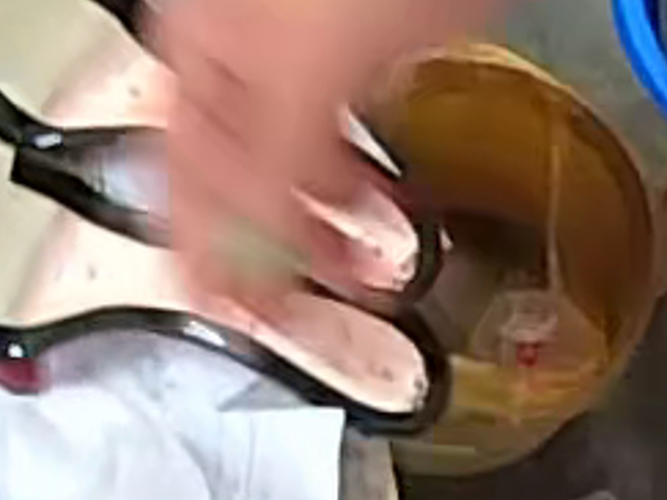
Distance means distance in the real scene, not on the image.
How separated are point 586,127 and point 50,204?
2.102 feet

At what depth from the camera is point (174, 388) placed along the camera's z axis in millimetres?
568

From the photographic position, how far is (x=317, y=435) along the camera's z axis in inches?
21.43

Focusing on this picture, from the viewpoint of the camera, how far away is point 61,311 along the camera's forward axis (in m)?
0.562

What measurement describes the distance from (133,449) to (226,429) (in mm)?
34

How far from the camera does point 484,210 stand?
131.6cm

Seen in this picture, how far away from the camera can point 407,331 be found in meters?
0.580

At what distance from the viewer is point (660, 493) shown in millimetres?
1310

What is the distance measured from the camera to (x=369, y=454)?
572 millimetres

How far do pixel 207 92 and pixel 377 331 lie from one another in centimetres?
19.9

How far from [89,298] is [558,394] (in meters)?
0.546

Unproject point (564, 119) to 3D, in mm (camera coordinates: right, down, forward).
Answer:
(167, -95, 1129)

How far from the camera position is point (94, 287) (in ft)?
1.870

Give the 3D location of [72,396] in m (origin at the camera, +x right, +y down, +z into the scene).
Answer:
(-0.095, 0.053, 0.567)

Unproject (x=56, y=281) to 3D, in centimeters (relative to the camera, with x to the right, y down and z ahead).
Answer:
(-10.1, 1.1, 56.5)

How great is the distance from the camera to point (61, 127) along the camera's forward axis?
0.588 m
